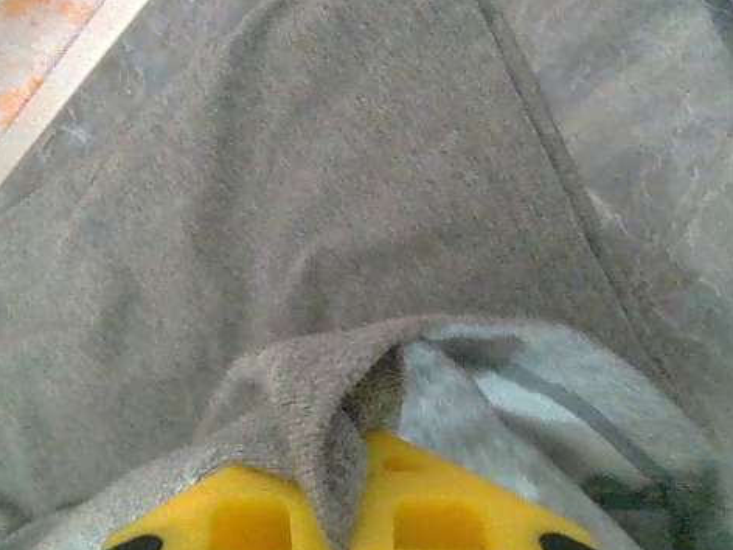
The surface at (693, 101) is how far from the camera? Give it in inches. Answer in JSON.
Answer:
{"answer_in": 8.1}
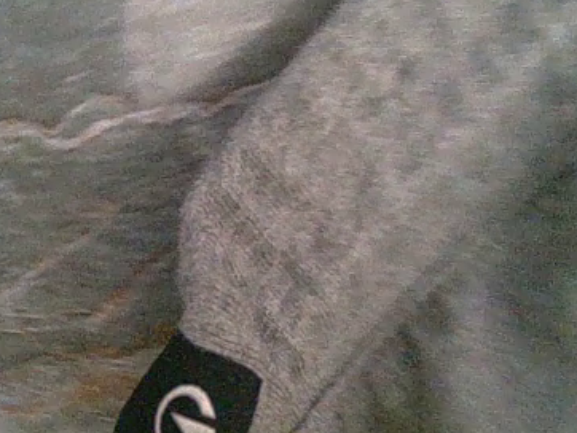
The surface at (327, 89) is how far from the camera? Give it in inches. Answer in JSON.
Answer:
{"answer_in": 3.5}
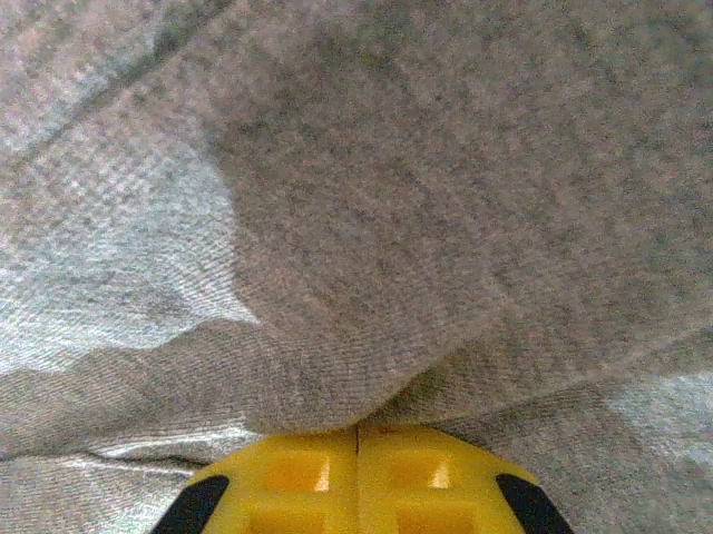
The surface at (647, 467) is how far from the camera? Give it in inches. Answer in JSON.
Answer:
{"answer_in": 3.0}
